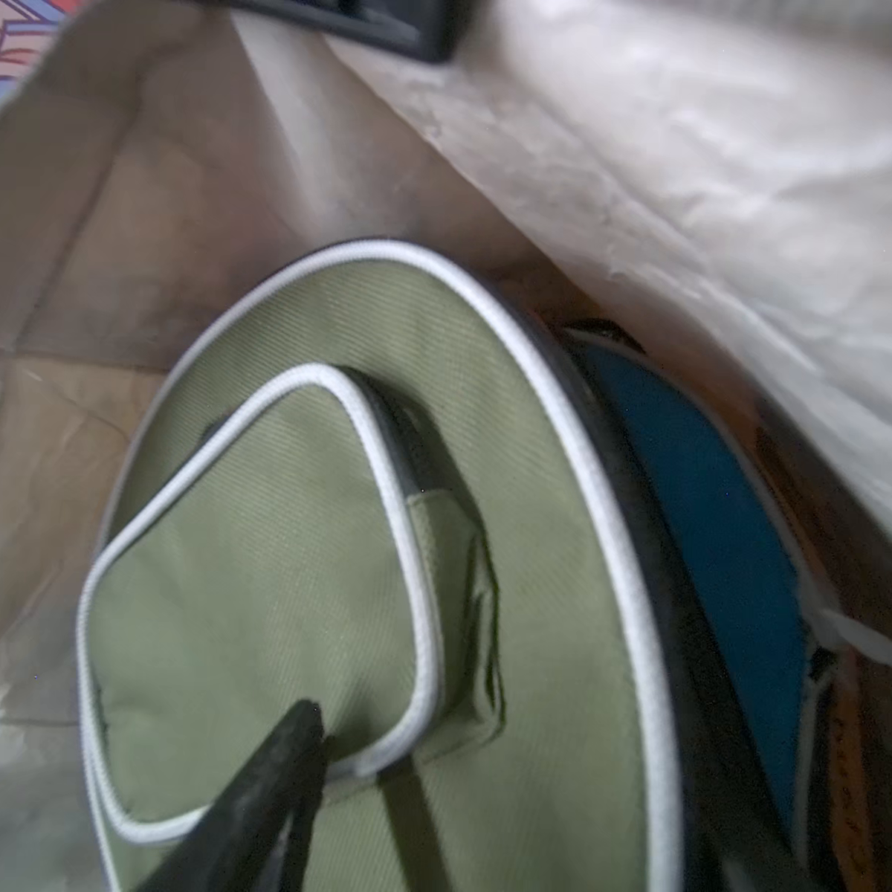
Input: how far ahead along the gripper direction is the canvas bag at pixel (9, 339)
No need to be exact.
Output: Approx. 0.06 metres.
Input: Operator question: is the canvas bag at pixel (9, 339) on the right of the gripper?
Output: No.
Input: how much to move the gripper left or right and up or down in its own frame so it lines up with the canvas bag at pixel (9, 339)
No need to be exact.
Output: Left 0.11 metres, up 0.05 metres.
